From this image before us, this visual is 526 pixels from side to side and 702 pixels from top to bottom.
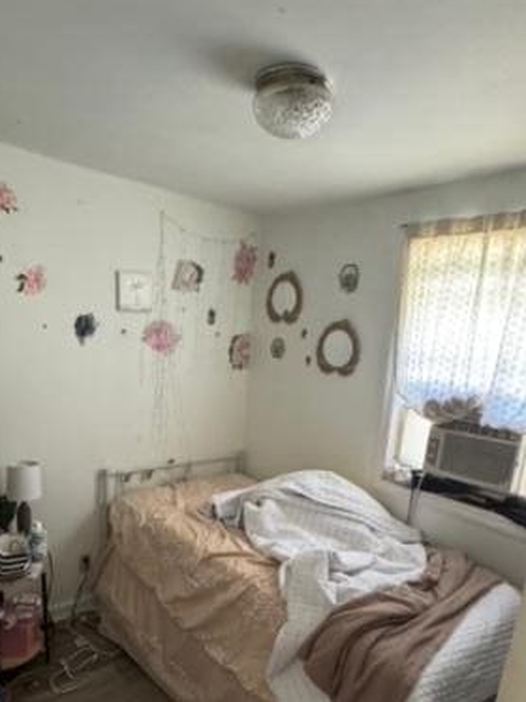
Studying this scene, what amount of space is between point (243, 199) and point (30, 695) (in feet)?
9.18

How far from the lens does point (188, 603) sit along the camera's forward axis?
1.92 metres

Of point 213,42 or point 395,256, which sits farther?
point 395,256

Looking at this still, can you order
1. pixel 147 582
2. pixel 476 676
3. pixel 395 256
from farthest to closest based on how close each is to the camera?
pixel 395 256 → pixel 147 582 → pixel 476 676

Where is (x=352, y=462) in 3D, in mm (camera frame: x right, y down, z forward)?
(507, 667, 2754)

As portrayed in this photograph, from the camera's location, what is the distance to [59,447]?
2455mm

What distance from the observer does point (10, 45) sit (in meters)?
1.47

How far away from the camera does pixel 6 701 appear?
1807 mm

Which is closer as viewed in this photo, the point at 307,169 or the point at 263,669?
the point at 263,669

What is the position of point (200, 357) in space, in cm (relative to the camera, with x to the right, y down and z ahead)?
(-41, 7, 307)

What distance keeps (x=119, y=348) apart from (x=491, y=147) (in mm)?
1906

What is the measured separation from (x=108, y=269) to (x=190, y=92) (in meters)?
1.14

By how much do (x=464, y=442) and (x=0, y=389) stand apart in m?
2.24

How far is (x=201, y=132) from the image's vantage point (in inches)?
79.5

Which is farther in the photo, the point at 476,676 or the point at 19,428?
the point at 19,428

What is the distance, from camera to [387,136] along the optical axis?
1.99 metres

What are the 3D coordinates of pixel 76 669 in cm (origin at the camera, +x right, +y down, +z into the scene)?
(-94, 160, 210)

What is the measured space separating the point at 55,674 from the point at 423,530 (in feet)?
6.50

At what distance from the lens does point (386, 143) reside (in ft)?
6.75

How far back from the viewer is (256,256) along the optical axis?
3326 millimetres

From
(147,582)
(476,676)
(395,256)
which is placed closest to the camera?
(476,676)

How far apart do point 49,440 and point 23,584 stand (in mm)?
774

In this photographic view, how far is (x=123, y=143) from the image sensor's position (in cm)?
217
